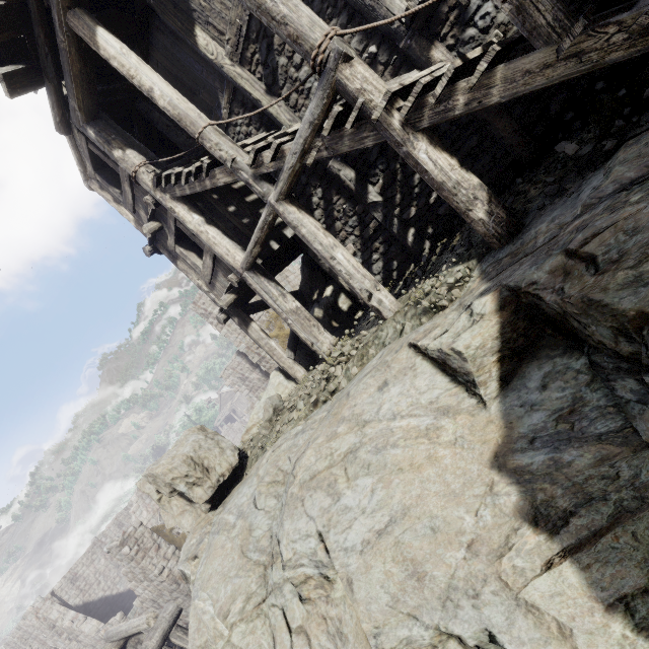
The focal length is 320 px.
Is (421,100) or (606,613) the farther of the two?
(421,100)

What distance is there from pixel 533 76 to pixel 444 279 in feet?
8.14

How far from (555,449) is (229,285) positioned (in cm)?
750

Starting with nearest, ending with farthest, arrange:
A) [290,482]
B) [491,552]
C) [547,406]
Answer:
1. [491,552]
2. [547,406]
3. [290,482]

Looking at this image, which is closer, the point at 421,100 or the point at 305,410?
the point at 421,100

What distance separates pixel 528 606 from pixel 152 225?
383 inches

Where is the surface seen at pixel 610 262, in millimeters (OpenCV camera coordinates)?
(2112, -460, 2393)

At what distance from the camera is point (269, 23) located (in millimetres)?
4066

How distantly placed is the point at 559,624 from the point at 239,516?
5.31 meters

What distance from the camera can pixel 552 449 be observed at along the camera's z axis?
8.89 ft

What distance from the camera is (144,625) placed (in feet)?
33.4

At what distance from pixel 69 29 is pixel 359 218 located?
6.36m

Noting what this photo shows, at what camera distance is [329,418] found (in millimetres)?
5078

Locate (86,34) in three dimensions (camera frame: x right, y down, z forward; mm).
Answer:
(-4162, -5067, 5680)

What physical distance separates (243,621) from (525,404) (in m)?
5.21

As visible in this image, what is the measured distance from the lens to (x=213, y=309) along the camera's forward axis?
2328 cm

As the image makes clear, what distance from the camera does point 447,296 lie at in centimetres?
470

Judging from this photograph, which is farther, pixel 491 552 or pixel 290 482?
pixel 290 482

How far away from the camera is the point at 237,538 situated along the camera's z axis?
5.72 meters

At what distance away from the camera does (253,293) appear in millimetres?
9984

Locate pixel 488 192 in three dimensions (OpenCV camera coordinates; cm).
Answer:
(204, -165, 404)

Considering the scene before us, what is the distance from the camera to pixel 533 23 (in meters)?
2.92

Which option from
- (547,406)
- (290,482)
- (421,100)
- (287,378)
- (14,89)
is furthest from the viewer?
(287,378)
